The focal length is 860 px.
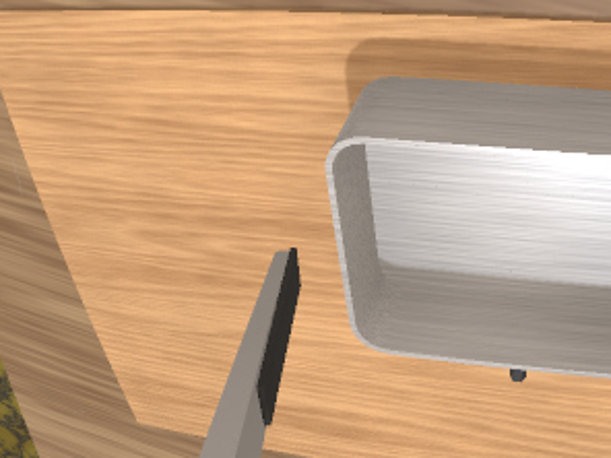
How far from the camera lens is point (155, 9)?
27.8cm

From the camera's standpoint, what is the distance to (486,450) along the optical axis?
373 millimetres

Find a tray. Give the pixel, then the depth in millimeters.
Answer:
(504, 223), 283 millimeters

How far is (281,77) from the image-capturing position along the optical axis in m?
0.278

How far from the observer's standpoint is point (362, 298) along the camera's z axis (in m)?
0.296

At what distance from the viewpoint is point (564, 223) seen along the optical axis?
0.902ft

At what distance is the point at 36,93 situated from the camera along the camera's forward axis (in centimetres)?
32.1
